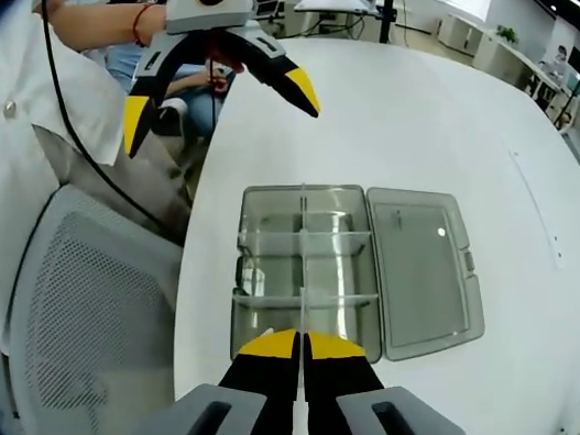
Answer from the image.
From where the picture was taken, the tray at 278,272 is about 9.0 in away.
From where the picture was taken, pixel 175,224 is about 12.7 in away.
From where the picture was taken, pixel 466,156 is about 11.6 in away.
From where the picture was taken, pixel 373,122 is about 13.1 in away.
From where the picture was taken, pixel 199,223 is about 10.4 in away.
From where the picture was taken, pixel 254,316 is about 8.1 in away.
